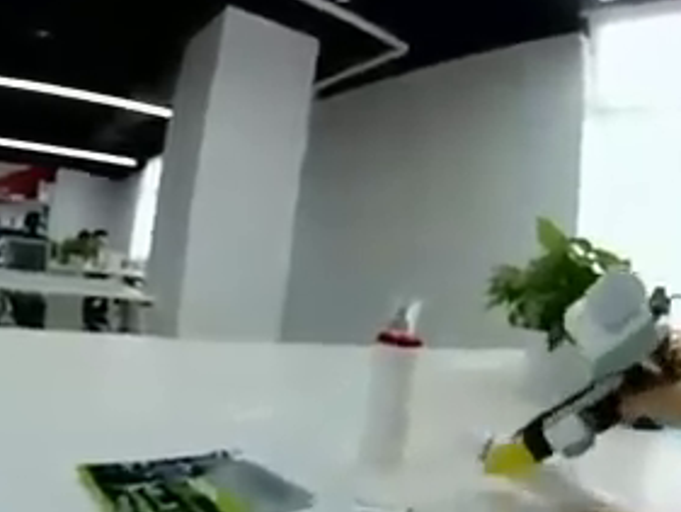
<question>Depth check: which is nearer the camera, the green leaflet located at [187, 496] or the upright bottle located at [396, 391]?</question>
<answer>Going with the green leaflet.</answer>
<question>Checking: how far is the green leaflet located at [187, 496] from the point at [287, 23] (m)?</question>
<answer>Around 3.37 meters, point to point.</answer>
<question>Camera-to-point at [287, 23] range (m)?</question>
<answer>The depth is 3.21 meters.</answer>
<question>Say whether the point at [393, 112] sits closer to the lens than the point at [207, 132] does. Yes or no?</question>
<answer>No</answer>
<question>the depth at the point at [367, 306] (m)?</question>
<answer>Approximately 3.55 meters.</answer>
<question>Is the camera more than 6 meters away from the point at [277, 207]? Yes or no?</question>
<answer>No</answer>
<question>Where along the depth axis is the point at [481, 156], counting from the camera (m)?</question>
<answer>Estimated at 2.99 meters.</answer>
